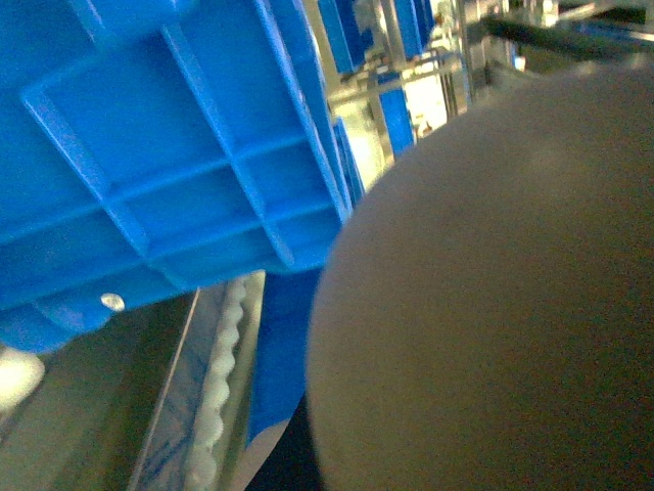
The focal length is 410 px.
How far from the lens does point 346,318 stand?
0.065 metres

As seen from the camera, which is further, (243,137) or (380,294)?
(243,137)

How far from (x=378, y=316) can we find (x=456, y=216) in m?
0.019

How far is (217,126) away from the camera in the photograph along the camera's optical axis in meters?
0.106

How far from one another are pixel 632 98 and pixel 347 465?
0.067 meters

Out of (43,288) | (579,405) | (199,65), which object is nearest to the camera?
(579,405)

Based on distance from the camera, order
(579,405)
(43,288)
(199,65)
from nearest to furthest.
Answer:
(579,405), (199,65), (43,288)

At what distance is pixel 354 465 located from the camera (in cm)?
6.3

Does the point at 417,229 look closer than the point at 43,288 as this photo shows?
Yes

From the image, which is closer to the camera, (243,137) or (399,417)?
(399,417)

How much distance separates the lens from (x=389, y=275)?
62 millimetres

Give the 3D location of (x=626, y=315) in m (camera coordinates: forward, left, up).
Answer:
(0.047, -0.033, -0.007)

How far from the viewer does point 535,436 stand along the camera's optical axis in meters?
0.049

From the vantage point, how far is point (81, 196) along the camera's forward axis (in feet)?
0.388

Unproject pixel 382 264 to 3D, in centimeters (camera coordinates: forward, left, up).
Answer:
(6.3, -0.7, -0.2)

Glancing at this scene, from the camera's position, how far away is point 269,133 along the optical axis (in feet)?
0.370

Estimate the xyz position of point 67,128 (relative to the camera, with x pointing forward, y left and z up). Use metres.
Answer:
(0.106, 0.070, 0.033)

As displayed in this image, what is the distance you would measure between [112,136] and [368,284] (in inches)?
3.49

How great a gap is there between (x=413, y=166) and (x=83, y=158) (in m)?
0.091

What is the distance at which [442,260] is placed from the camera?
58 mm

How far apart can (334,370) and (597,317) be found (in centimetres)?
3.8

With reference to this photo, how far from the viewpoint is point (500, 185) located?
58 millimetres

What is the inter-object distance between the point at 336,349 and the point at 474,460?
0.083ft
